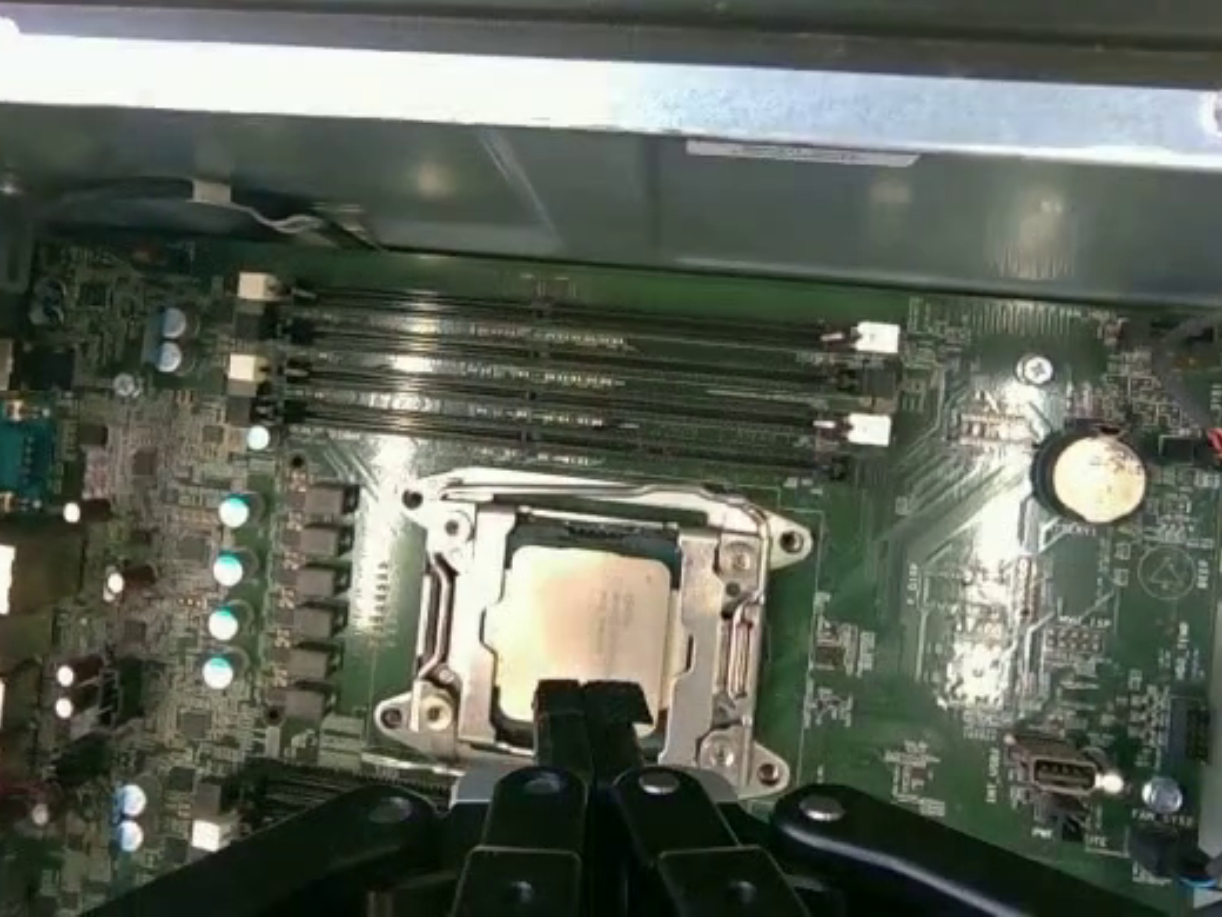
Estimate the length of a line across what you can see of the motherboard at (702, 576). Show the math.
Actual span ≈ 28.6 cm
Endpoints: (78, 576), (1218, 576)
Span in the image = 1218 - 78 = 1140 px
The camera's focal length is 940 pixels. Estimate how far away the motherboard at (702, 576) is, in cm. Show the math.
Distance = focal length * actual span / span in the image = 940 * 28.6 / 1140 = 23.6 cm
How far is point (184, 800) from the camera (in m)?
0.247
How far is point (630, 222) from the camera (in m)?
0.187
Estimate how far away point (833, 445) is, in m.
0.223
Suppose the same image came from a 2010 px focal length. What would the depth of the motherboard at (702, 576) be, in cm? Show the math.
Distance = focal length * actual span / span in the image = 2010 * 28.6 / 1140 = 50.4 cm
